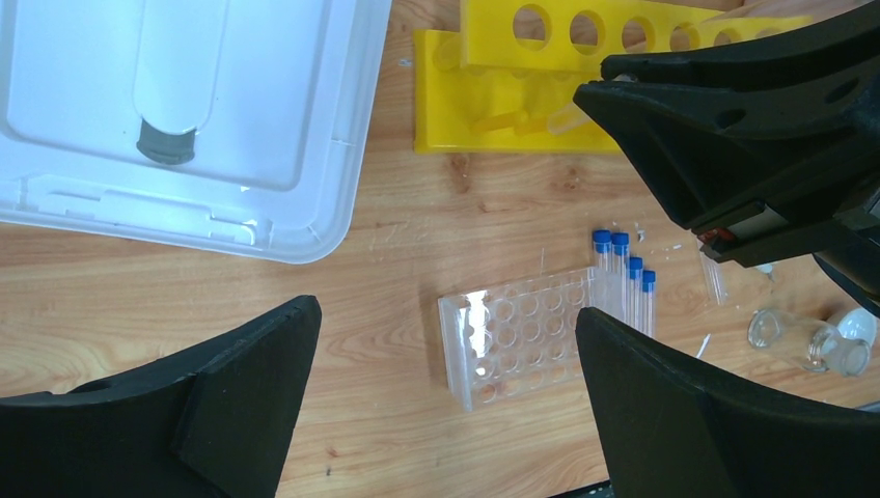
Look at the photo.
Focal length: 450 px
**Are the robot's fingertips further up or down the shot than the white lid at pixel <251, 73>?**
down

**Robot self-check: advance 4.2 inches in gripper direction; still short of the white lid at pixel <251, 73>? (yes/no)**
yes

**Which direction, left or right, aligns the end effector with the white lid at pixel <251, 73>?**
left

